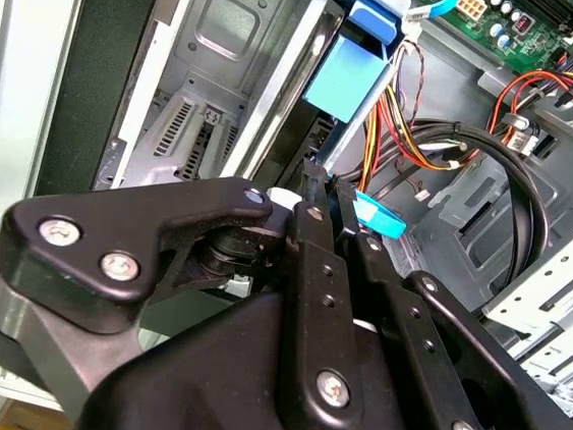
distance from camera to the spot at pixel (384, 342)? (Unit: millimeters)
90 mm
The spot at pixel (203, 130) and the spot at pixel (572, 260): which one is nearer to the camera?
The spot at pixel (572, 260)
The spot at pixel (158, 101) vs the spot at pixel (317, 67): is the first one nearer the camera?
No
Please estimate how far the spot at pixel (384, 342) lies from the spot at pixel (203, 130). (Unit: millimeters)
207 mm
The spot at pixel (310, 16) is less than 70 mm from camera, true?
No
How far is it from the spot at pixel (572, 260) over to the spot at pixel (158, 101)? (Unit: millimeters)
257 mm
